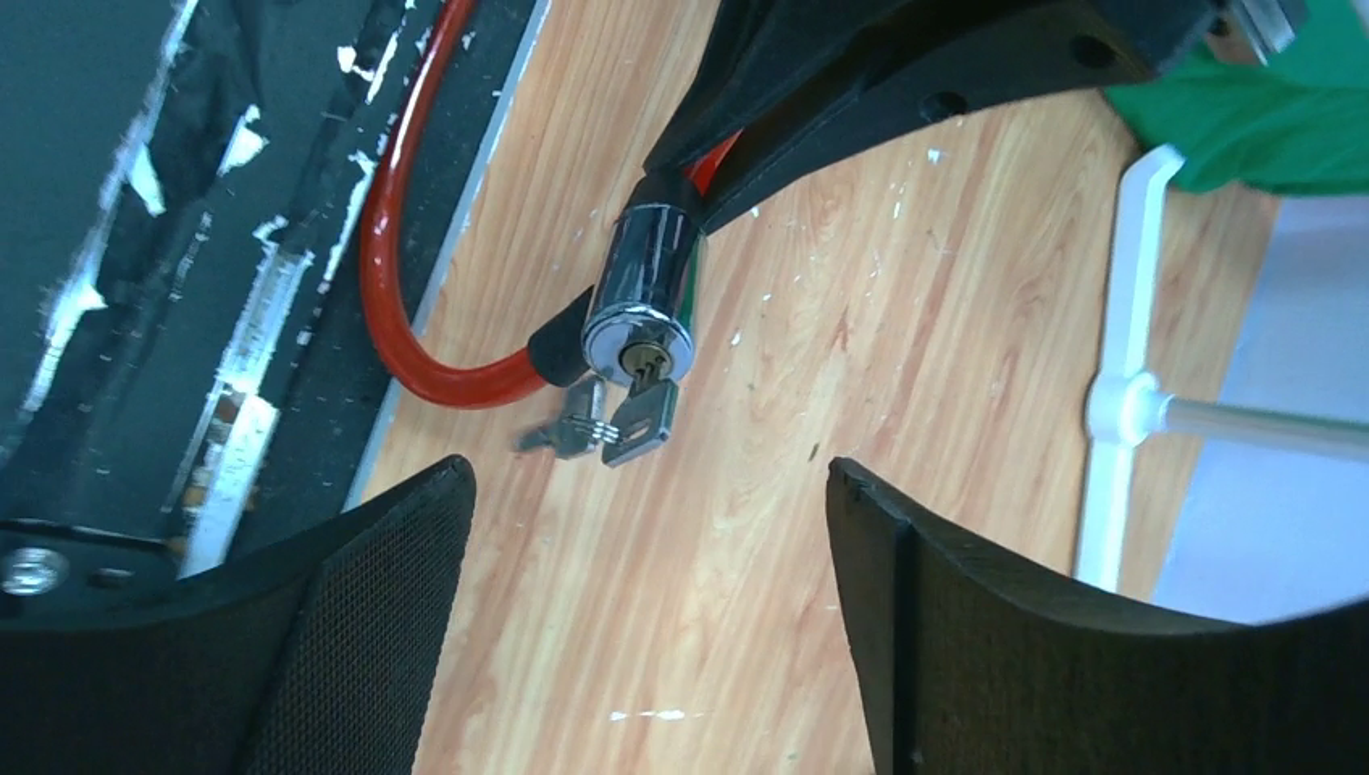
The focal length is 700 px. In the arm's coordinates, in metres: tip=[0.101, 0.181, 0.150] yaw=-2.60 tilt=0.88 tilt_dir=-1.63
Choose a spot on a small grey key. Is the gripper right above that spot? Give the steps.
Small grey key: pixel (641, 418)
Where the gripper would land: (453, 381)
Offset right in the picture ≈ -0.004 m
Offset up in the picture ≈ 0.014 m (measured in the arm's xy plane; from this camera angle, the point appears below the landing spot)
Picture right, in the arm's axes = (cos(yaw), sin(yaw)) = (cos(-2.60), sin(-2.60)) = (-0.857, -0.516)
Picture up, in the arm's axes = (-sin(yaw), cos(yaw)) = (0.516, -0.857)
Move = offset right × picture right + offset up × picture up = -0.004 × (-0.857, -0.516) + 0.014 × (0.516, -0.857) = (0.011, -0.010) m
New position = tip + move = (0.101, 0.181) + (0.011, -0.010) = (0.112, 0.171) m
Length of the move = √(0.011² + (-0.010)²) = 0.015 m
Lined up (within 0.02 m)? 0.015 < 0.02, so yes
